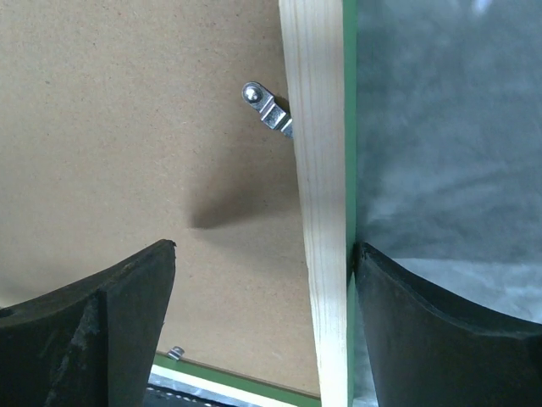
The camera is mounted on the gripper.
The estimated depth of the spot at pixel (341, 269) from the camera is 14.0 centimeters.
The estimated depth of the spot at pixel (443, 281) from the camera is 14.7 centimeters.
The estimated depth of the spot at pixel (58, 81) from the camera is 14.8 centimeters.
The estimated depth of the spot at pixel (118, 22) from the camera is 12.3 centimeters.
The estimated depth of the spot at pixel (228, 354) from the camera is 23.9 centimeters.
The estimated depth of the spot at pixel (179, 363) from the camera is 26.7 centimeters.
